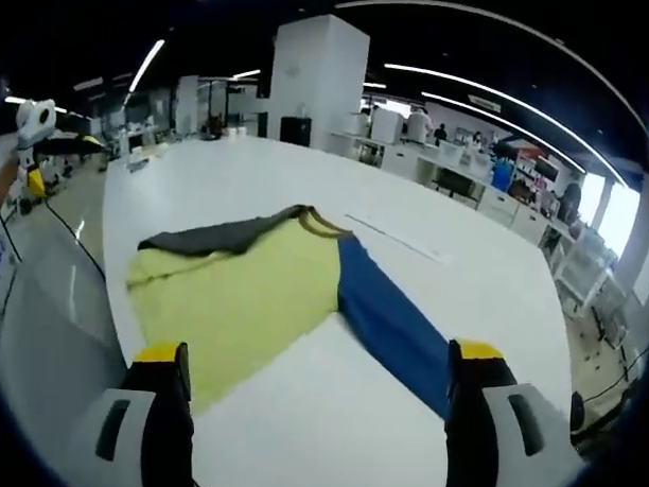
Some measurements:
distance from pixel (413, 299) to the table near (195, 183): 0.745 m
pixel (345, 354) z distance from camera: 0.261 m
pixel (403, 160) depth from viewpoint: 2.227 m
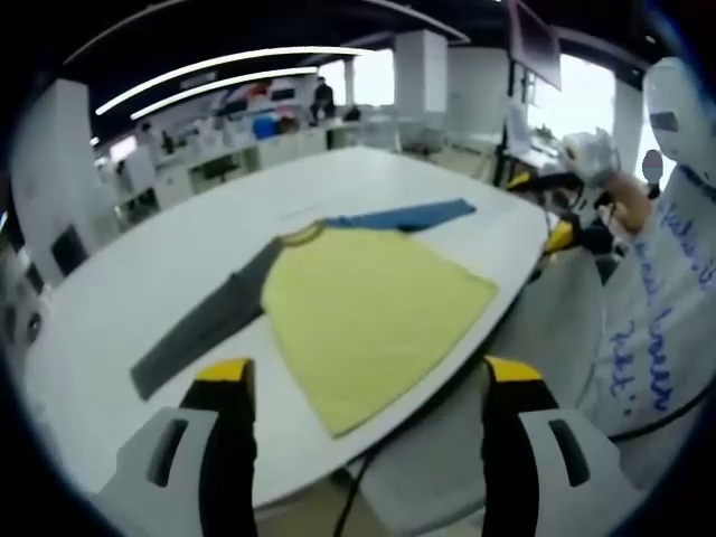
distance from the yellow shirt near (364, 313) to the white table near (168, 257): 0.596 m
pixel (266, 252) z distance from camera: 0.511 m
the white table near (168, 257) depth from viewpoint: 0.514 m
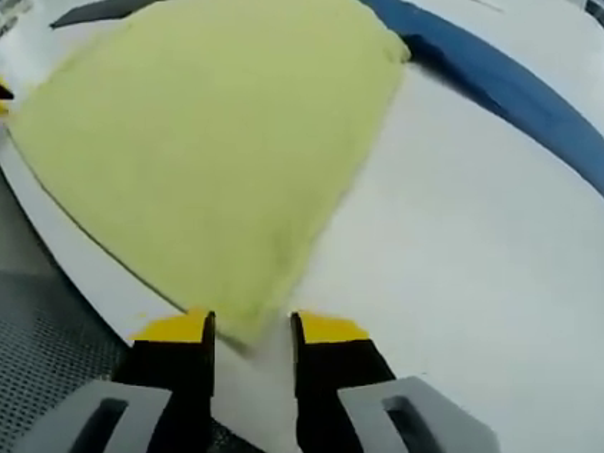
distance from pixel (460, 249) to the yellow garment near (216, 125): 0.167 m
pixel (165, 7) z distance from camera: 0.294 m
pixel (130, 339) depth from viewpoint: 0.127 m
